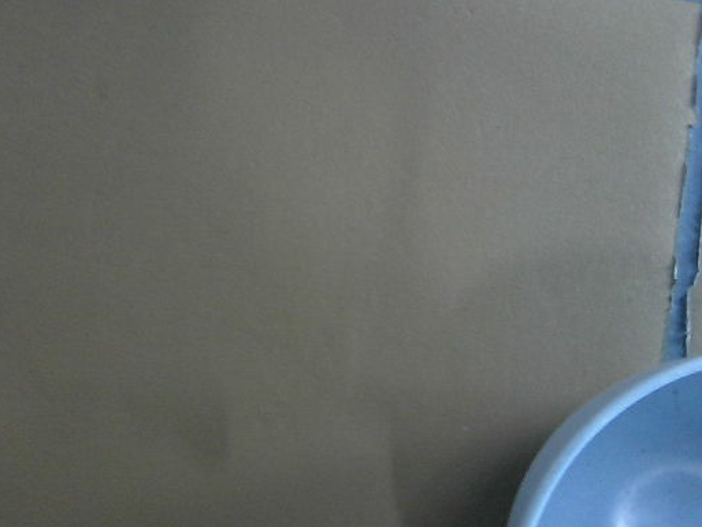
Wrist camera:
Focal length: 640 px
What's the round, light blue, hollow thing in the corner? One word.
Bowl

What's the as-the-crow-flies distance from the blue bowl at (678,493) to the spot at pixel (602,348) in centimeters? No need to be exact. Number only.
5

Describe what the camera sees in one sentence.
A flat brown surface, like cardboard, with a torn right edge showing some blue beneath, and part of a light blue bowl in the bottom right corner.

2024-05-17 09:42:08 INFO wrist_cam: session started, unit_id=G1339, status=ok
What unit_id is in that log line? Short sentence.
The unit_id is G1339.

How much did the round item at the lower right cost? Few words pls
Can't tell from the photo.

